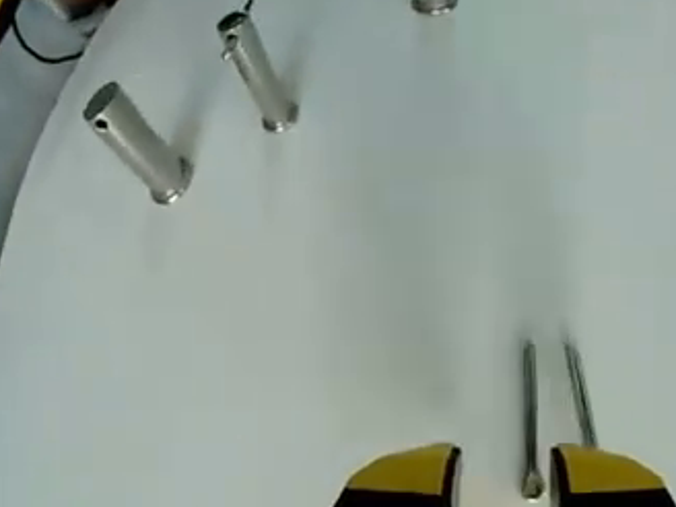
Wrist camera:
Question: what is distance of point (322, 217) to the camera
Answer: ~0.175 m

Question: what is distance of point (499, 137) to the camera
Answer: ~0.169 m

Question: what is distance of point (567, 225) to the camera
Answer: ~0.145 m

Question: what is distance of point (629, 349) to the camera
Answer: ~0.121 m

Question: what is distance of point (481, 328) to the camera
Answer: ~0.140 m

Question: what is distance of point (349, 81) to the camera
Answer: ~0.204 m

